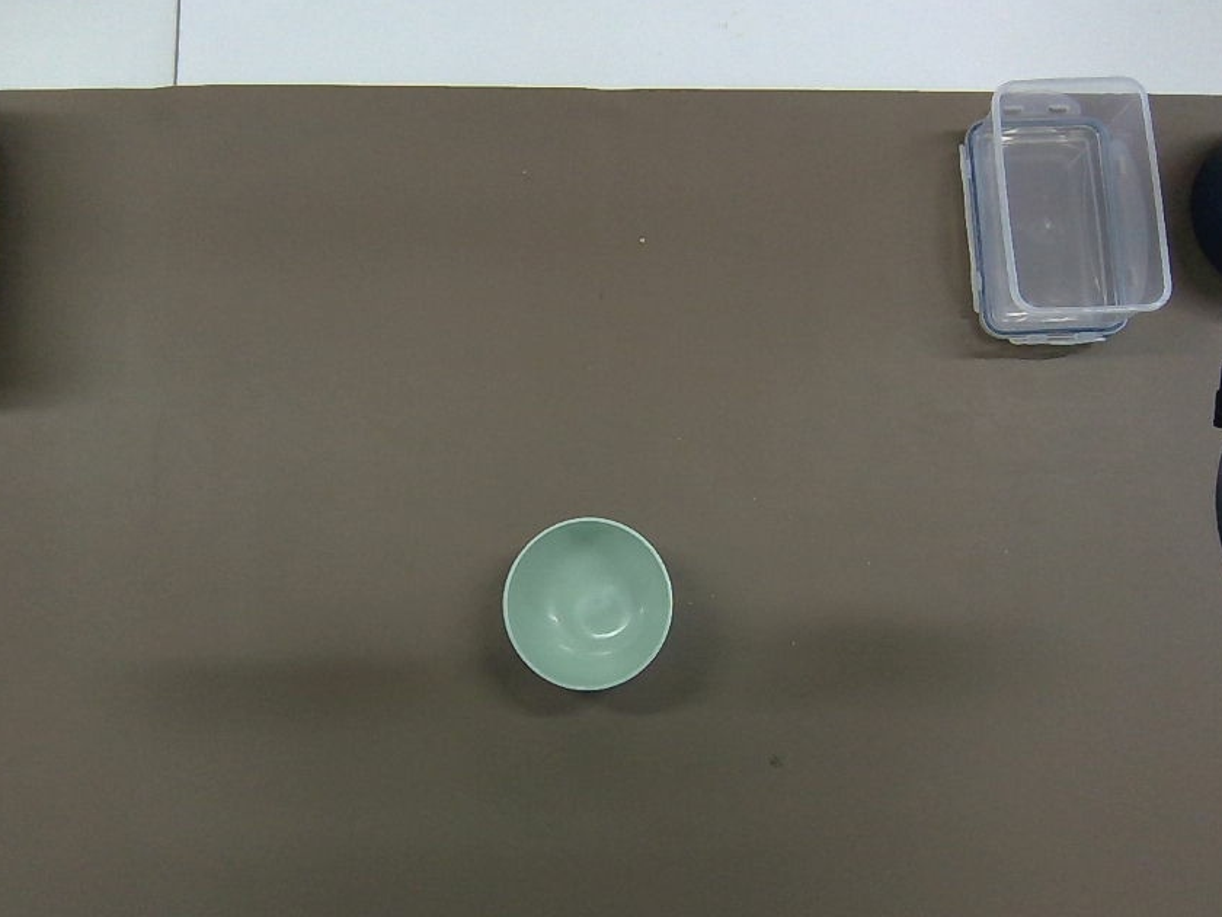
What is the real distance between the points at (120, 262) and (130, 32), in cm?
22.1
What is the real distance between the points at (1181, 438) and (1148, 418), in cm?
3.4
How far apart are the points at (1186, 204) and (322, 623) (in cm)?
84.2
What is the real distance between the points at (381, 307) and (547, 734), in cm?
39.9
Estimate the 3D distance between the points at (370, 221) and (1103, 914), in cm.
85.5
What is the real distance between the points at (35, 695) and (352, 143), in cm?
54.9
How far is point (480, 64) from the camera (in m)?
0.91
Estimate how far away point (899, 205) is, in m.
0.89
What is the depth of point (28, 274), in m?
0.88
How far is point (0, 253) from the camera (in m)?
0.87
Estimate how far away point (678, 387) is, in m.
0.88
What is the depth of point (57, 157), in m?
0.89
